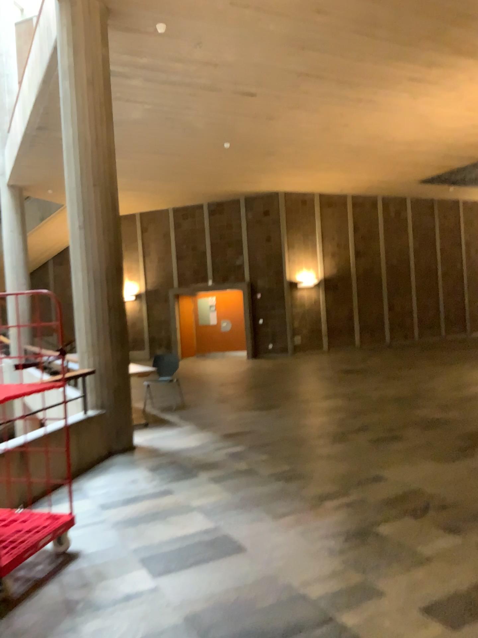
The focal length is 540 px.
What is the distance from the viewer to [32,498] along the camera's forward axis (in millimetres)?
4035

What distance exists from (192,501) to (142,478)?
741 millimetres

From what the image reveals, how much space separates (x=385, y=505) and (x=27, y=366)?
103 inches

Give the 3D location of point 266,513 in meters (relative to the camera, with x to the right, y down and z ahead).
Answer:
(0.19, 1.38, 3.78)

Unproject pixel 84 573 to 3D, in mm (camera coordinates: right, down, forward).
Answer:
(-883, 1453, 3057)

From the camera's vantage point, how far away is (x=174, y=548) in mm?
3299

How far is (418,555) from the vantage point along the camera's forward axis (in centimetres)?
303

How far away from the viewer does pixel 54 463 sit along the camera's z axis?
349 centimetres

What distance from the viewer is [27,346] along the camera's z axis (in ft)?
11.6

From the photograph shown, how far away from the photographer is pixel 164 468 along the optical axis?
4930mm

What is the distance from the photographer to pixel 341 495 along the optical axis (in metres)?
4.03

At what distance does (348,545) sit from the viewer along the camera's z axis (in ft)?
10.5

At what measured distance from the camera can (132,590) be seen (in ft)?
9.27

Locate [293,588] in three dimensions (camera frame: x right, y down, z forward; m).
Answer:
(0.28, 1.39, 2.76)
